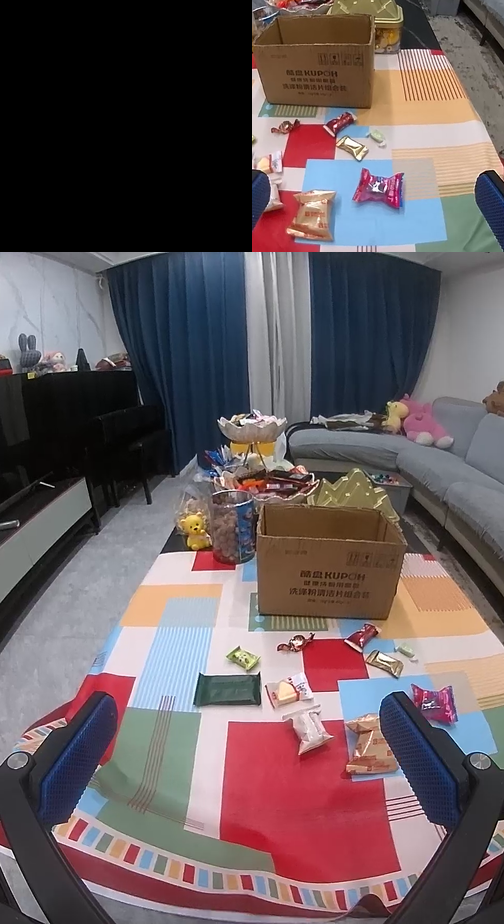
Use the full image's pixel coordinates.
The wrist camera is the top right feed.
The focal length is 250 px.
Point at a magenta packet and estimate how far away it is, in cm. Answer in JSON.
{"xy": [379, 188], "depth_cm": 35.8}
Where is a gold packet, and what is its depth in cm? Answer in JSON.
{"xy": [312, 214], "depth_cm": 31.5}
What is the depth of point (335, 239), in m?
0.318
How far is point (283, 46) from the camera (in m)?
0.430
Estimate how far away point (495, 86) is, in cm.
121.3
